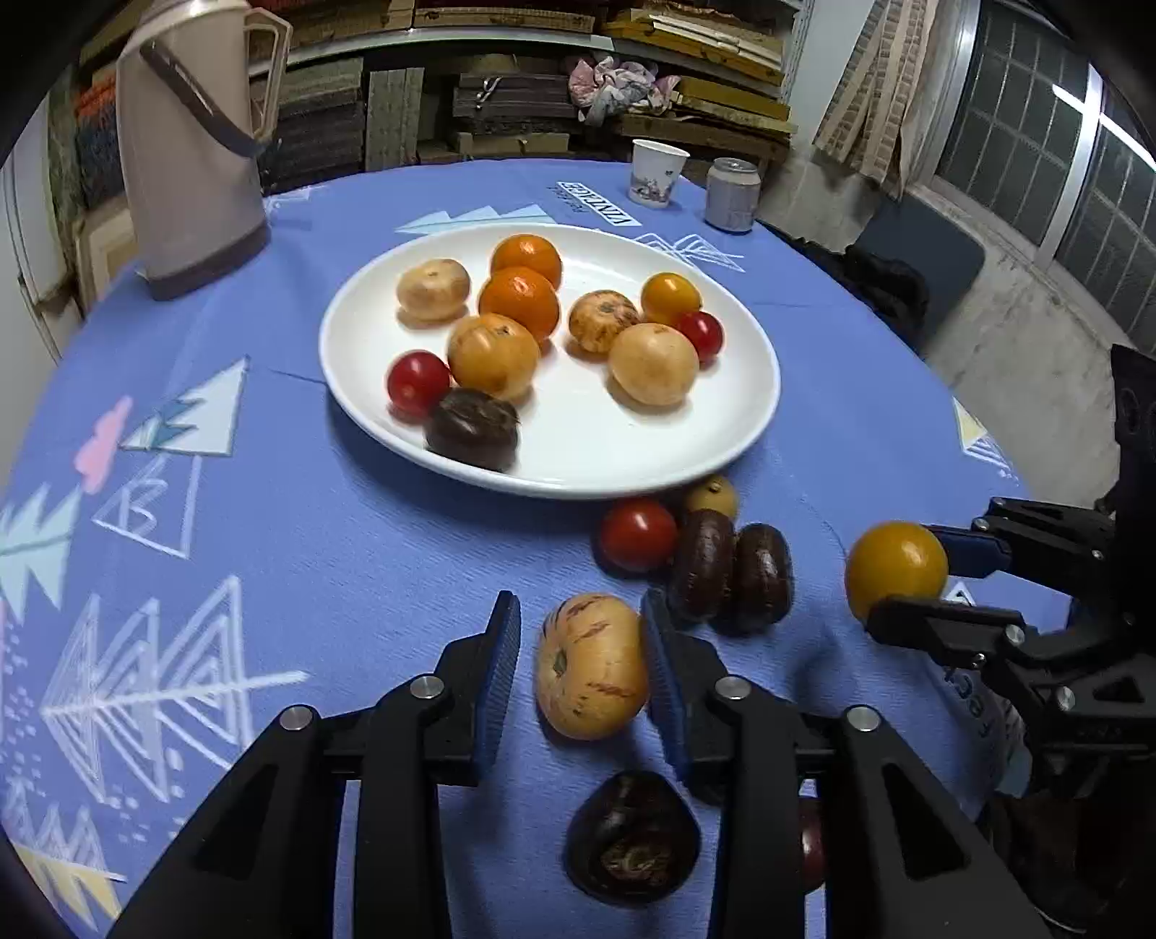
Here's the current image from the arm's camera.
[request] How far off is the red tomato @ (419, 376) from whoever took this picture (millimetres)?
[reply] 181 mm
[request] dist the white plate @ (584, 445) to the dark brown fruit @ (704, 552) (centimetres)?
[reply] 8 cm
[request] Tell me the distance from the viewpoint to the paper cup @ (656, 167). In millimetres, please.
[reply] 430 mm
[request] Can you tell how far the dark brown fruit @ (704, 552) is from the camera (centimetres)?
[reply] 15 cm
